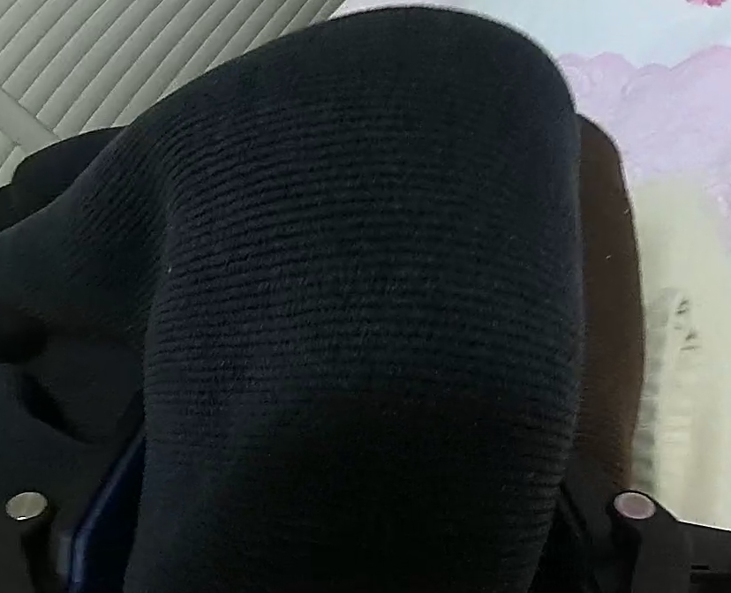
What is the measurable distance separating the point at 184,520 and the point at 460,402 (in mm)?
45

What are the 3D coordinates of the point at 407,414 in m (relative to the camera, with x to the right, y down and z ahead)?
(0.005, 0.015, 0.069)

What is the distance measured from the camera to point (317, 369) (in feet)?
0.23

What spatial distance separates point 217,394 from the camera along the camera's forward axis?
7.8 centimetres

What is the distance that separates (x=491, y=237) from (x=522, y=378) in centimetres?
2.0

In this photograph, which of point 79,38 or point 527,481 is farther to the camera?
point 79,38

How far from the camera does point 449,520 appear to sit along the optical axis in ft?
0.22

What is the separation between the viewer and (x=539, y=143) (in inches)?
3.08

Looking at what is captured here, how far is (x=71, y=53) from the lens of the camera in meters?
0.75

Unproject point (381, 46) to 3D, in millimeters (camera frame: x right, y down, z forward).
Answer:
(3, -38, 75)

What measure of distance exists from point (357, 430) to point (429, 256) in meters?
0.03

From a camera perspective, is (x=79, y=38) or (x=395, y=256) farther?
(x=79, y=38)

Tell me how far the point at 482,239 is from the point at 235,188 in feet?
0.12

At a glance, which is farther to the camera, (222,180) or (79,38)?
(79,38)

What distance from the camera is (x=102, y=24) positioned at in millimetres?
782

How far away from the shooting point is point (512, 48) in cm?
8.0

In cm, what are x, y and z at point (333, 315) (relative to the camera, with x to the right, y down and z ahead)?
(-0.4, 0.3, 7.2)

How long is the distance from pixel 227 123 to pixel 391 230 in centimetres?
3.2

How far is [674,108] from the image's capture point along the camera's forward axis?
0.27 m

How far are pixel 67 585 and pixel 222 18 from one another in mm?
1127

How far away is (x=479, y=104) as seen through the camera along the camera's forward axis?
7.5 centimetres
